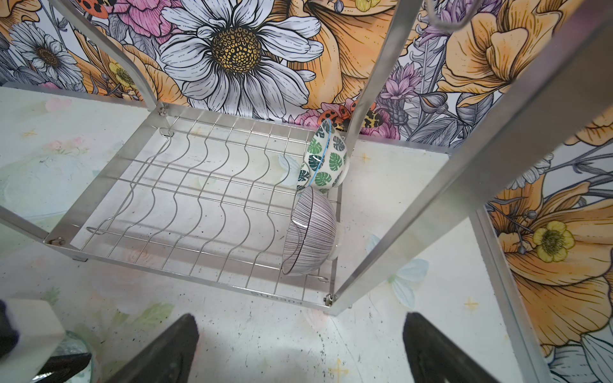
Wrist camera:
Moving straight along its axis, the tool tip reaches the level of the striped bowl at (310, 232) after 12.9 cm.
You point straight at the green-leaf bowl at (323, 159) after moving 3.5 cm right and 0.6 cm up.
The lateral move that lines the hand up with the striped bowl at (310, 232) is 1.3 cm right.
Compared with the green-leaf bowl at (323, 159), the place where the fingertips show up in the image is lower.
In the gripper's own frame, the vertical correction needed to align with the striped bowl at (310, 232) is 4.2 cm down.
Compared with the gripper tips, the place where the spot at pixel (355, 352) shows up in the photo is lower.
